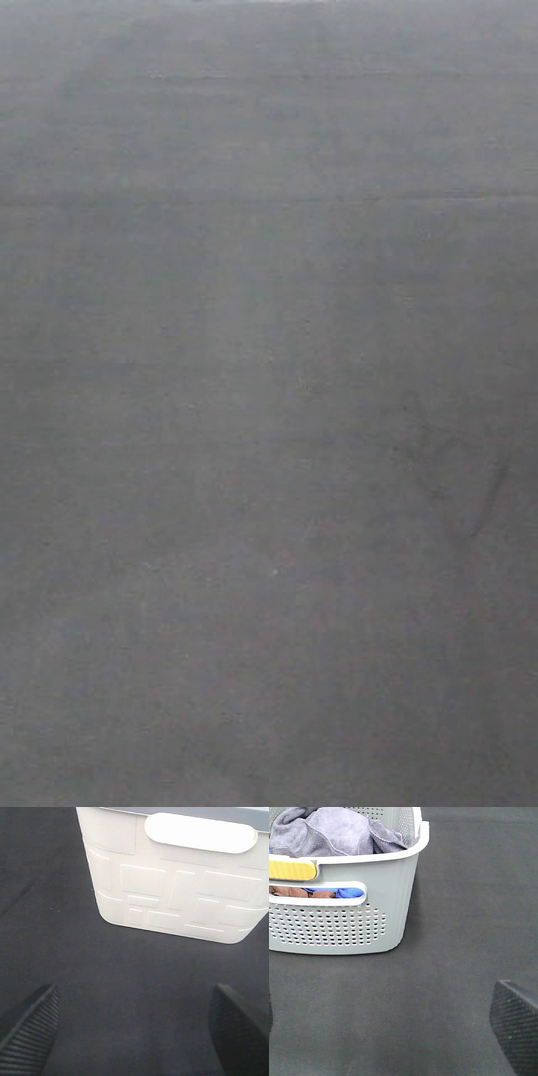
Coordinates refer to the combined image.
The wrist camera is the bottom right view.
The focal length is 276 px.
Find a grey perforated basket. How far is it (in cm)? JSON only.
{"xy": [332, 919], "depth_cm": 35.4}
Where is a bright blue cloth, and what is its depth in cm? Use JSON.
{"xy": [349, 893], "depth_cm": 42.6}
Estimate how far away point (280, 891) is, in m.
0.43
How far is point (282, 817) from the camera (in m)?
0.53
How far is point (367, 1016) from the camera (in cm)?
37.1
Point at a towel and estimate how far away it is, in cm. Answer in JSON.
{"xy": [334, 832], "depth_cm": 50.1}
